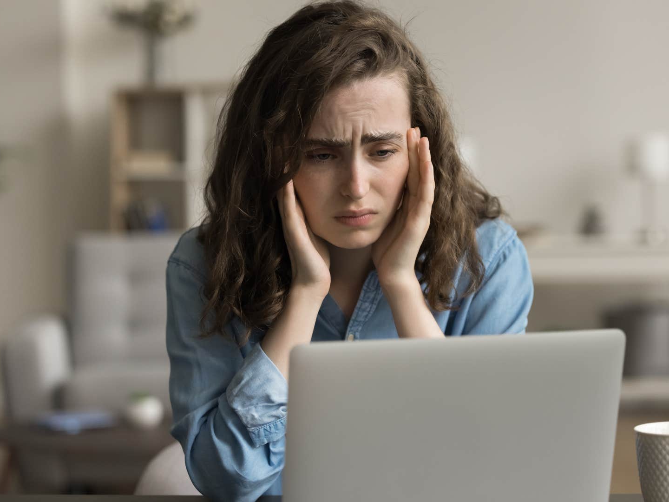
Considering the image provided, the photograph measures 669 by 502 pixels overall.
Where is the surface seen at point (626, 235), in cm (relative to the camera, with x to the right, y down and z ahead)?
(152, -8, 474)

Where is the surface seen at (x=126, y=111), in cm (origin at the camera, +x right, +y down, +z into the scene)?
(-111, -75, 491)

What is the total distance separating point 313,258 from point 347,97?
0.22 m

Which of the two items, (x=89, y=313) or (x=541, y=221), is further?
(x=541, y=221)

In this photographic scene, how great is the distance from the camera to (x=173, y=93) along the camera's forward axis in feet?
15.7

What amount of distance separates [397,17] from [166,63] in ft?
4.22

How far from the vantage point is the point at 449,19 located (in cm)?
480

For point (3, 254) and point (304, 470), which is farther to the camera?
point (3, 254)

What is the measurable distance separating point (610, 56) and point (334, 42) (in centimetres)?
385

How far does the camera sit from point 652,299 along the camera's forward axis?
470cm

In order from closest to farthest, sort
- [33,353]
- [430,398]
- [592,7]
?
[430,398] → [33,353] → [592,7]

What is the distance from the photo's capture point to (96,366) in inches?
132

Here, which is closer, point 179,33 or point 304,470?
point 304,470

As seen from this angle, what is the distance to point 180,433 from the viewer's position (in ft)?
3.92

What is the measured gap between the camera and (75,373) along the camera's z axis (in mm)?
3115

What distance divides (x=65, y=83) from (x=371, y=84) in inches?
157

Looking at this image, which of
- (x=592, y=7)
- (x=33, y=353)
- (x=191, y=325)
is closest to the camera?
(x=191, y=325)

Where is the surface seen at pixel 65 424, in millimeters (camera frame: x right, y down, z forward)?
(-716, 462, 2450)

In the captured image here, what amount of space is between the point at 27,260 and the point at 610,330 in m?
4.59

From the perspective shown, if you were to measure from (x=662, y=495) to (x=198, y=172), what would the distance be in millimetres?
3923

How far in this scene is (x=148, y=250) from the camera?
3530 mm

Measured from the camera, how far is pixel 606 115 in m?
4.72

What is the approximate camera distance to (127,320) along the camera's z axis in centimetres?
350
